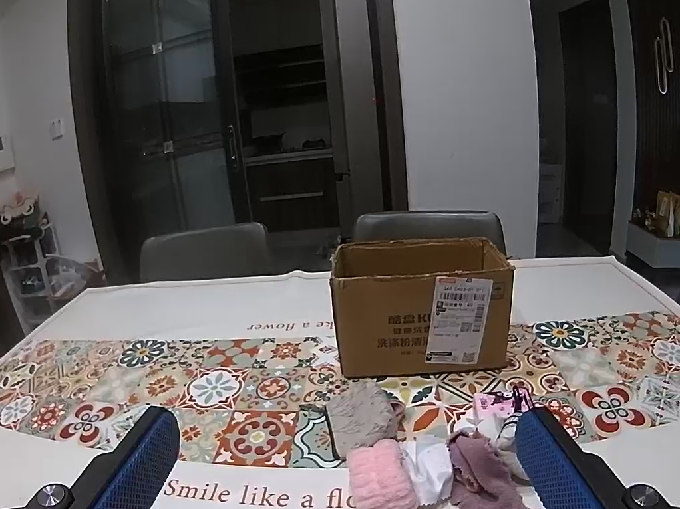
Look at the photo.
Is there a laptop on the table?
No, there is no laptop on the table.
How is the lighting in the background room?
The room behind the doorway is dim and dark.
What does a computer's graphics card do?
It processes and renders images for display on a screen.
Is the open cardboard box located at (422, 307)'s width under 50cm? Write 1 for yes and 0 for no.
1
Could you tell me how far apart the white cloth located at (432, 467) and the open cardboard box located at (422, 307) really are?
20.5cm.
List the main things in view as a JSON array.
["cardboard box", "table", "patterned tablecloth", "chairs", "crumpled cloths", "gripper fingers", "glass sliding door"]
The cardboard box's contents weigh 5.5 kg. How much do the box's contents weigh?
The box's contents weigh 5.5 kg.
